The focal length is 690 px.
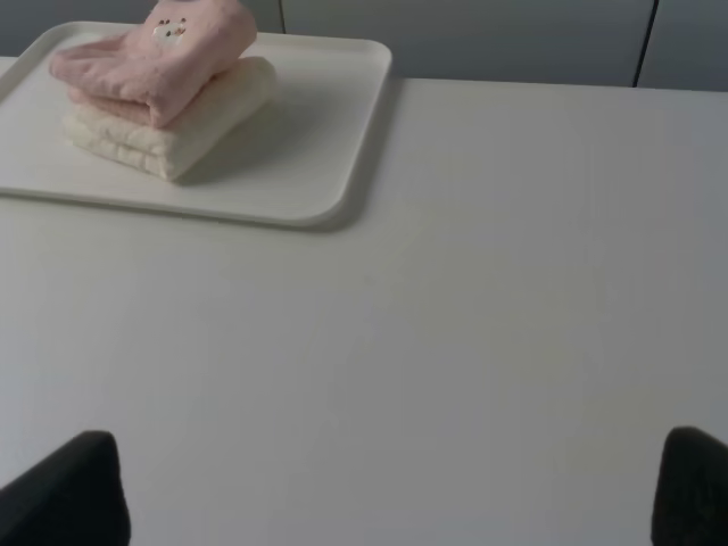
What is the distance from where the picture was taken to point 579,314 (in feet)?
1.485

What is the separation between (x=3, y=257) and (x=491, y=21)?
474 millimetres

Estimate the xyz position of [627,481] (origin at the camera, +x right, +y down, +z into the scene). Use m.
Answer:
(0.142, 0.112, 0.381)

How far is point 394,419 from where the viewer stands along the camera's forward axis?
1.337ft

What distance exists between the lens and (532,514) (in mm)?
371

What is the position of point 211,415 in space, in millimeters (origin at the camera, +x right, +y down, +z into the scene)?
(-92, 83, 413)

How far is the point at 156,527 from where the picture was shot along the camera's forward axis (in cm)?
37.2

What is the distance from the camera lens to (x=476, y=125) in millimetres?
578

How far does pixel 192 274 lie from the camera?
484 millimetres

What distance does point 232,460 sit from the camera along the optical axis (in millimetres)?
395

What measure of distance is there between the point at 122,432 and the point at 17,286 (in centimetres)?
14.7

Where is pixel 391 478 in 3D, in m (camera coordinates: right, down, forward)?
(0.014, 0.112, 0.384)

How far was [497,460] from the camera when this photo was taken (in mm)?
390

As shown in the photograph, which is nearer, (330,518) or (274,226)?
(330,518)

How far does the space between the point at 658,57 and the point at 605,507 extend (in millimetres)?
462

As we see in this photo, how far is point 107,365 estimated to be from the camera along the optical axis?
0.439 meters

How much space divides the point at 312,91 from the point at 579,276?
0.955 ft

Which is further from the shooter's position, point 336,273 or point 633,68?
point 633,68

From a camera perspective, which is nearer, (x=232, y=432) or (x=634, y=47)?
(x=232, y=432)

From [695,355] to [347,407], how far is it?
21.6 centimetres

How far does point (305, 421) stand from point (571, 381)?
16.2 centimetres
